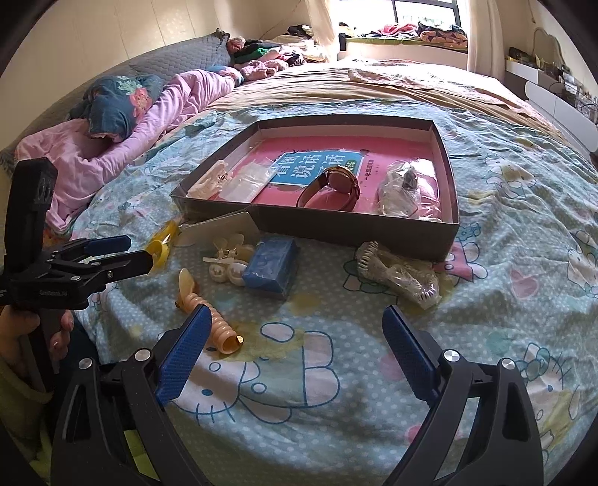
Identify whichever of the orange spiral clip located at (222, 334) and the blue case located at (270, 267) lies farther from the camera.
the blue case
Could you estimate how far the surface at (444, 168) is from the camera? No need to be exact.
190 mm
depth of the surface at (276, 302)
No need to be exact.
162 mm
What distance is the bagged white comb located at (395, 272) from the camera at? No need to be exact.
142 mm
